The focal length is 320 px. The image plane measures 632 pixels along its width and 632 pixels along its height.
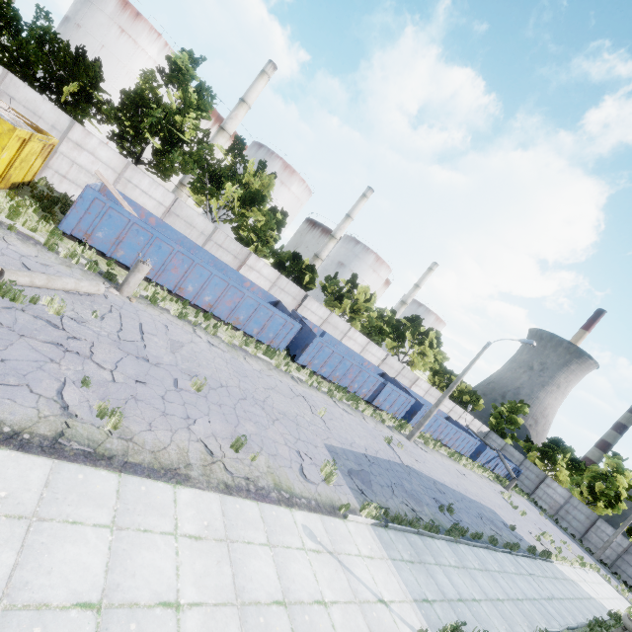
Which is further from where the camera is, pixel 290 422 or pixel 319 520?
pixel 290 422

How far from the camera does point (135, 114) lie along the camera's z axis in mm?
17828

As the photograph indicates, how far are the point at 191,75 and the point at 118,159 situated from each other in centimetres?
810

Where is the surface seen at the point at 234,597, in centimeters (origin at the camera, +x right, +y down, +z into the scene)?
(-127, 440, 493)

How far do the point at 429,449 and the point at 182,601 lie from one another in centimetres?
2370

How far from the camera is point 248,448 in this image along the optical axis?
8.51 meters

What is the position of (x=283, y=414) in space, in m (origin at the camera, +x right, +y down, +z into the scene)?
(-1.23, 3.77, 12.12)

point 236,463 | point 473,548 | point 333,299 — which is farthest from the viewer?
point 333,299

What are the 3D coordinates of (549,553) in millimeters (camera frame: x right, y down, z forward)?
(14700, 14949, 19891)

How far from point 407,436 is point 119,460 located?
20.6 m

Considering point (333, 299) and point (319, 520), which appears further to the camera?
point (333, 299)

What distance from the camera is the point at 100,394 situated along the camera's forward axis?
667 cm

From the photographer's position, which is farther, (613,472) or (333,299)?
(613,472)

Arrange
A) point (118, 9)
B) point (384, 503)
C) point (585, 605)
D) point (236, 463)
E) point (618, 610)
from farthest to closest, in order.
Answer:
1. point (118, 9)
2. point (618, 610)
3. point (585, 605)
4. point (384, 503)
5. point (236, 463)

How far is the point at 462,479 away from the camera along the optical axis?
23.5 meters

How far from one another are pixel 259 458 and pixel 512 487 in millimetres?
36159

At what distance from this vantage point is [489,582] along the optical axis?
1148 cm

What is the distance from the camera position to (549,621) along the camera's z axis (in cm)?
1203

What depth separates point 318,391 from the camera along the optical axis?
18.0m

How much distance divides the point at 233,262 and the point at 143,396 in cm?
1610

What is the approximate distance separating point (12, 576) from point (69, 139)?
20.5 meters

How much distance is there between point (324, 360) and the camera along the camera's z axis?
802 inches

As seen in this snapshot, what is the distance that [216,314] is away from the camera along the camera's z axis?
16344mm
